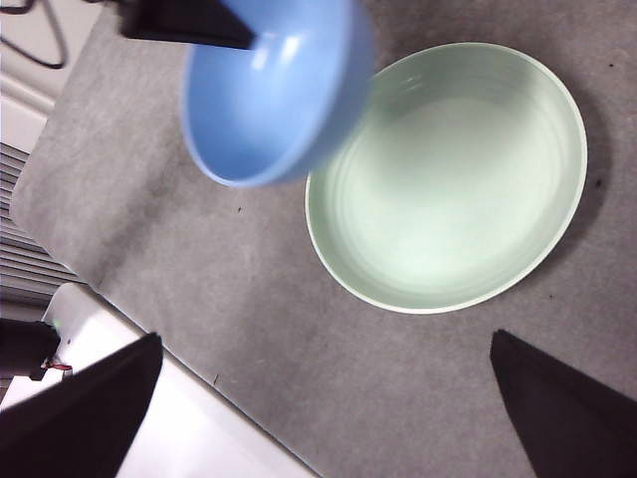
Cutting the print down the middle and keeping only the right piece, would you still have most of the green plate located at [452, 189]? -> yes
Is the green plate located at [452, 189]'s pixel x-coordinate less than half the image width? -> no
